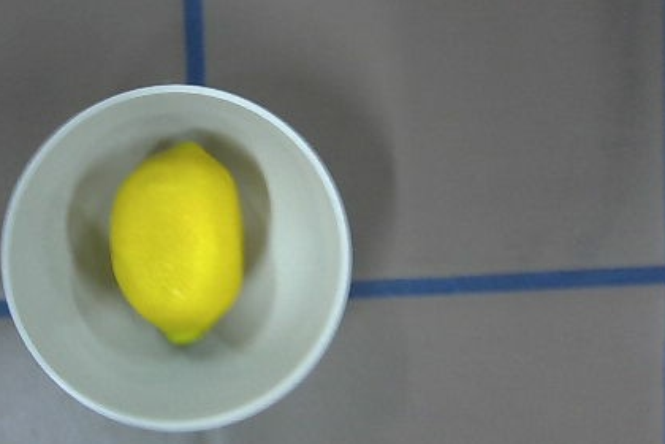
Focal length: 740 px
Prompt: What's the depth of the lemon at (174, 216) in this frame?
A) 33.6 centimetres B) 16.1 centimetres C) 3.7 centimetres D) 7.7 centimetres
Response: A

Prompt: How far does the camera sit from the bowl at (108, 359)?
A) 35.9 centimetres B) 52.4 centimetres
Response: A

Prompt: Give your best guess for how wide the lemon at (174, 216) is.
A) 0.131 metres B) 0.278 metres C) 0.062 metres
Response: C

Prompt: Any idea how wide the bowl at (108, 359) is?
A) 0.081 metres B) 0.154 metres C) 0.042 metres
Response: B

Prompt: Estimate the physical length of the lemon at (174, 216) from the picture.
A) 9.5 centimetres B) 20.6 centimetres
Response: A

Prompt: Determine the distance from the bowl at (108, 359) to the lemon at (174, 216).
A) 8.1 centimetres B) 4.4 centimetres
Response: A

